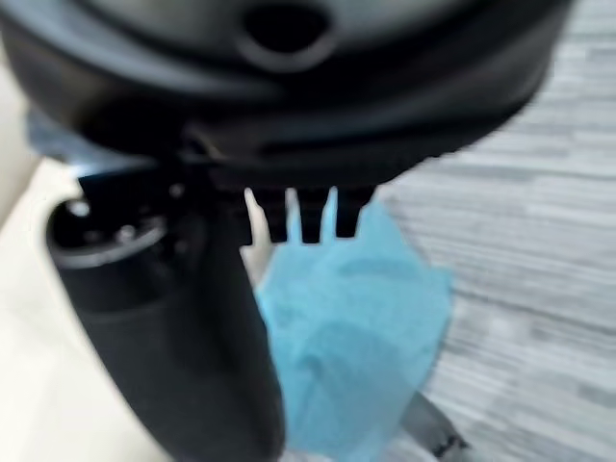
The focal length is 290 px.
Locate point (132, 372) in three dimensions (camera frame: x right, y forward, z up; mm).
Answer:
(-37, 61, -28)

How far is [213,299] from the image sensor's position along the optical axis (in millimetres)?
63

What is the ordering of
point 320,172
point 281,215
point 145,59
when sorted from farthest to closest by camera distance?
1. point 281,215
2. point 320,172
3. point 145,59

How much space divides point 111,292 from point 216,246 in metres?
0.020

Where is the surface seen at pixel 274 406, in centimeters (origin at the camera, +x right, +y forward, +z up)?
(-1.0, 8.7, -4.9)

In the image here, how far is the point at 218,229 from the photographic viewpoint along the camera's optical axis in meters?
0.065

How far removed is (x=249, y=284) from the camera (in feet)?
0.250

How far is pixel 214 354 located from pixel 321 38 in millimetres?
64

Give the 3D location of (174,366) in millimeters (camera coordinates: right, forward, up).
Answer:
(-28, 62, -27)

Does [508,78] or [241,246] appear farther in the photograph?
[241,246]

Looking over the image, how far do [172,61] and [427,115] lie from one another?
0.139 ft

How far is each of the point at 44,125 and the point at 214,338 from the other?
0.166ft

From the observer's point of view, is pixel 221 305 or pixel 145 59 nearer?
pixel 145 59

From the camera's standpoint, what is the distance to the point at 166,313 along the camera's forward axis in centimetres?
5.7

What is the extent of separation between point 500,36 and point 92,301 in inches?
3.15

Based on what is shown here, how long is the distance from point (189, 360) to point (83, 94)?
5.2 centimetres

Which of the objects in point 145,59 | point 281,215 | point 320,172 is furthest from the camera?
point 281,215

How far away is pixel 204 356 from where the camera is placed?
64mm

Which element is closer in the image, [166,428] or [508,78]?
[508,78]

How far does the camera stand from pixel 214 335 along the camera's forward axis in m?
0.064

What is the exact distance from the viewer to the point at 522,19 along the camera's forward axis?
44mm

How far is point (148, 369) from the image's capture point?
0.061 meters

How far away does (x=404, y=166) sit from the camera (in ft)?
0.217
